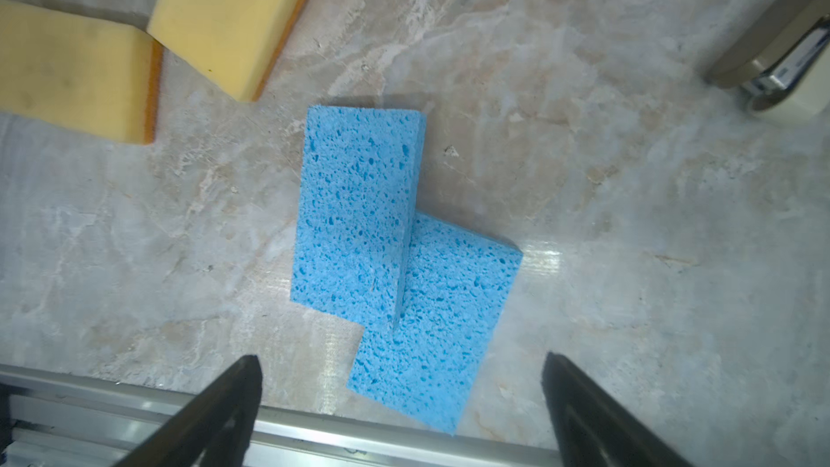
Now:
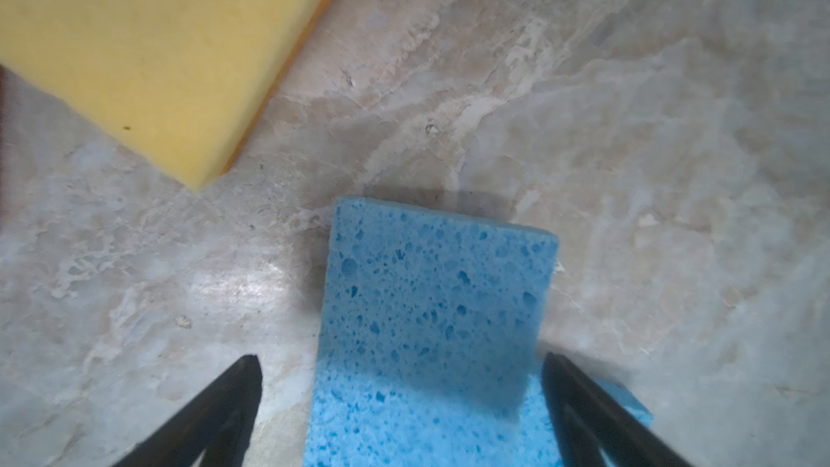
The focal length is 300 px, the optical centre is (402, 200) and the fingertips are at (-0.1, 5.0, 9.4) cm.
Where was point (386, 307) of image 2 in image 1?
[332, 165]
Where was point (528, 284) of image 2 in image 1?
[404, 140]
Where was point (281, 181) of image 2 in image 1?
[284, 104]
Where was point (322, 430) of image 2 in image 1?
[301, 246]
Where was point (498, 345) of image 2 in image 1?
[390, 180]
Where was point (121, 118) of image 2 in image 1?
[207, 65]
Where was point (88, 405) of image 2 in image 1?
[187, 239]
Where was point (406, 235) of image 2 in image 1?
[342, 121]
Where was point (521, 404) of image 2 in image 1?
[406, 214]
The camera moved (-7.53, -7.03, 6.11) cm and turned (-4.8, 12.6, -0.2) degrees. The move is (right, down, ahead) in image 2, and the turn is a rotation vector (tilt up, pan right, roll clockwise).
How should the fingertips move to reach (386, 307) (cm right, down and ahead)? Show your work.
Match in image 1: (332, 165)
Lens distortion: small
Without the rotation = (332, 165) rotated by (4.8, -12.6, 0.2) degrees = (256, 135)
Parallax in y = 135 - 307 = -172 px
Pixels from centre = 135 - 200 = -65 px
Depth = (focal length * move down - pixels from centre * move ahead) / parallax = (300 * (-7.03) - (-65) * 6.11) / (-172) = (-2109 - (-397.15)) / (-172) = -1711.85 / (-172) = 10.0 cm
Right of the camera ~ -0.5 cm
Down from the camera ~ 3.3 cm
From the fingertips = (right, down, depth) - fingertips = (-0.5, 3.3, 10.0) - (-0.1, 5.0, 9.4) = (-0.4, -1.7, 0.6) cm
Would the fingertips close on that exact spot? maybe
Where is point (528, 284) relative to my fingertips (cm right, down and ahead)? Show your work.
Match in image 1: (404, 140)
Lens distortion: small
Without the rotation = (404, 140) rotated by (4.8, -12.6, 0.2) degrees = (337, 111)
Parallax in x = 337 - 528 = -191 px
Pixels from centre = 337 - 402 = -65 px
Depth = (focal length * move right - pixels from centre * move ahead) / parallax = (300 * (-7.53) - (-65) * 6.11) / (-191) = (-2259 - (-397.15)) / (-191) = -1861.85 / (-191) = 9.7 cm
Right of the camera = (x - centre x) * depth / focal length = (528 - 402) * 9.7 / 300 = 4.1 cm
Down from the camera = (y - centre y) * depth / focal length = (284 - 200) * 9.7 / 300 = 2.7 cm
From the fingertips = (right, down, depth) - fingertips = (4.1, 2.7, 9.7) - (-0.1, 5.0, 9.4) = (4.2, -2.3, 0.3) cm
Would the fingertips close on that exact spot? no
